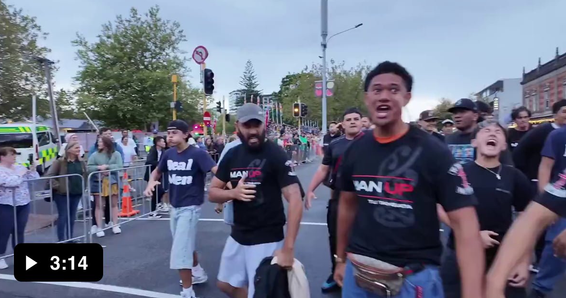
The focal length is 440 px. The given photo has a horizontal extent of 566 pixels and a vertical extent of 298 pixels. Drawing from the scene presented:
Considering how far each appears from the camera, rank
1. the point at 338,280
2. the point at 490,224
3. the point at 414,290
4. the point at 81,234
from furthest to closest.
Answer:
the point at 81,234 → the point at 490,224 → the point at 338,280 → the point at 414,290

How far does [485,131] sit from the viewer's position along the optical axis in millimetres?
3420

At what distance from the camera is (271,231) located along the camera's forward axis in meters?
3.46

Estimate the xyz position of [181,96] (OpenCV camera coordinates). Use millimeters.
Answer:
(-7860, -4069, 33933)

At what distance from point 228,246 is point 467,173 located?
199 cm

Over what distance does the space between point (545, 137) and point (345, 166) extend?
379 centimetres

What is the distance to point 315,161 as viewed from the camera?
91.5 feet

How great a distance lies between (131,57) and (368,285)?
33377mm

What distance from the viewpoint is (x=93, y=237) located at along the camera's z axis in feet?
24.9

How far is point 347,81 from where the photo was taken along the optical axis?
36575mm

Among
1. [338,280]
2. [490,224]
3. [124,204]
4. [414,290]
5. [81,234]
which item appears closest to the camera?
[414,290]

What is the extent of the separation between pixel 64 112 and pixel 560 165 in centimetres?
3779

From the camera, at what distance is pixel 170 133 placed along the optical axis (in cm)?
488

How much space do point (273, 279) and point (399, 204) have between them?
1276 mm

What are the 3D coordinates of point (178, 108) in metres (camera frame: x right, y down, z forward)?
(-3.10, -1.19, 13.02)

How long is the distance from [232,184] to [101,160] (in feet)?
17.3

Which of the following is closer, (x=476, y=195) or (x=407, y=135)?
(x=407, y=135)

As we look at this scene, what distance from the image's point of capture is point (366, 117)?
6.40 m

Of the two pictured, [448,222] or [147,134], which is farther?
[147,134]

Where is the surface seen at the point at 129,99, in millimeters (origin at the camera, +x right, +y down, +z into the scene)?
(-11297, -3612, 32179)

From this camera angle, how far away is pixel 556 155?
409cm

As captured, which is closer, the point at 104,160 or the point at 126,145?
the point at 104,160

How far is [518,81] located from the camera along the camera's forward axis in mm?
65363
